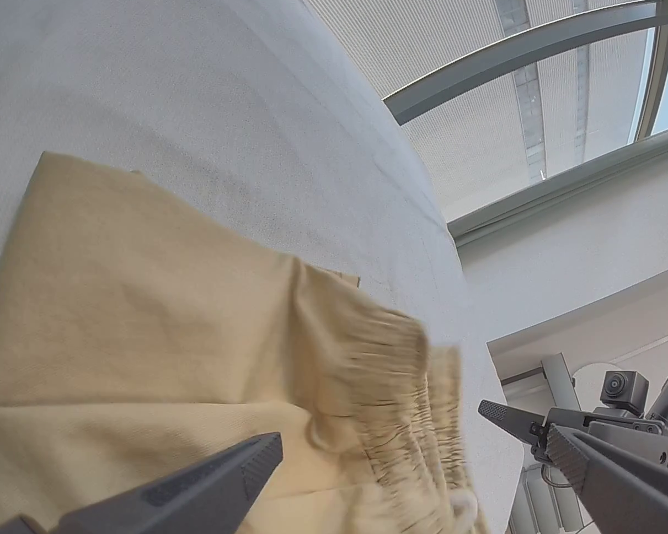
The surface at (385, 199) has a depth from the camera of 52.8 centimeters.
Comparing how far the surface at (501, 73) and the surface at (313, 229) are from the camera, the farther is the surface at (501, 73).
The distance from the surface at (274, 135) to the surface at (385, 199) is 28.6 centimeters.
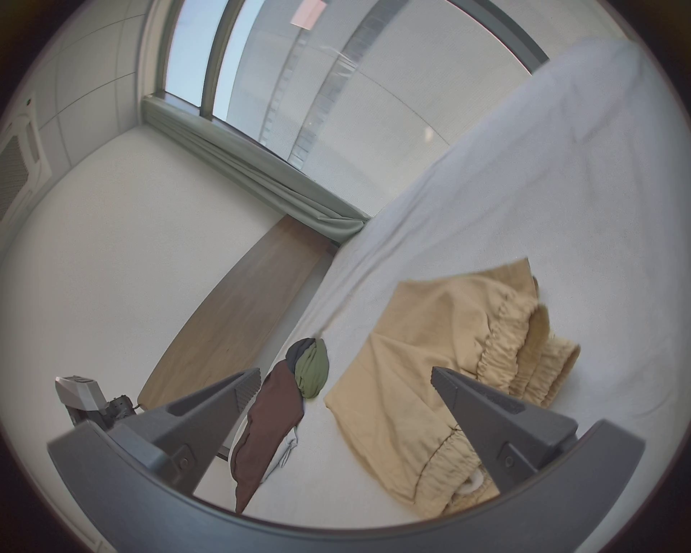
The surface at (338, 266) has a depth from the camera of 98.2 centimeters.
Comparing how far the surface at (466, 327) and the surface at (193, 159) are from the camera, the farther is the surface at (193, 159).
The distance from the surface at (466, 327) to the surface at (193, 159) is 189.6 centimeters.
